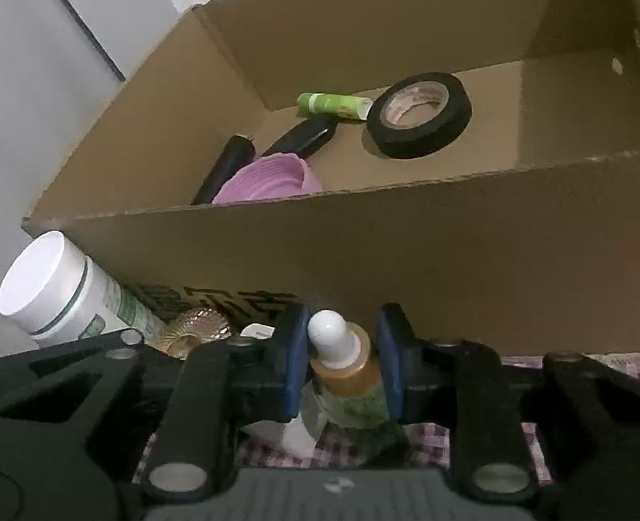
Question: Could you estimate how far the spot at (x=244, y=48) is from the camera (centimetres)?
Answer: 41.8 centimeters

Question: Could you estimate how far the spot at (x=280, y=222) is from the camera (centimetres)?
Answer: 20.6 centimeters

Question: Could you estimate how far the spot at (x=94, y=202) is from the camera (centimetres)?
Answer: 31.9 centimeters

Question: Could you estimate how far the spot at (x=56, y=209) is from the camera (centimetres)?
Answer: 29.7 centimeters

